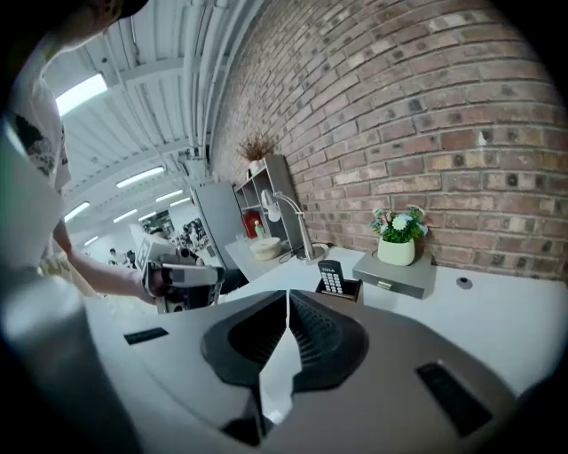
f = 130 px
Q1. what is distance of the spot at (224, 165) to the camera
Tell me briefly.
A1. Somewhere near 1984 millimetres.

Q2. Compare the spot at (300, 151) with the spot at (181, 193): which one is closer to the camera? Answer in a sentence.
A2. The spot at (300, 151) is closer to the camera.

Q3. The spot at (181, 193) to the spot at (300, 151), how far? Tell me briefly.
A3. Best guess: 5042 millimetres.

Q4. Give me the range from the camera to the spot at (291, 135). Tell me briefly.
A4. Somewhere near 661 millimetres.

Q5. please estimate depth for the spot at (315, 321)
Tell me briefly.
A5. Looks like 78 millimetres.

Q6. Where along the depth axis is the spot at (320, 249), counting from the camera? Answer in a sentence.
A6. That's 683 millimetres.

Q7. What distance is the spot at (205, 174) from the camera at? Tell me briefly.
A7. About 3644 millimetres from the camera.

